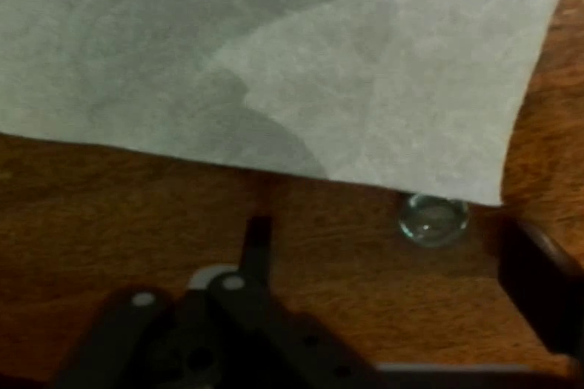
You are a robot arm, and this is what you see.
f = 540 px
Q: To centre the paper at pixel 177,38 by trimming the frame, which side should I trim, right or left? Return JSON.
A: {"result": "right"}
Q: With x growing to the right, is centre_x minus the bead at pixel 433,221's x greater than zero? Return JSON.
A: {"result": "no"}
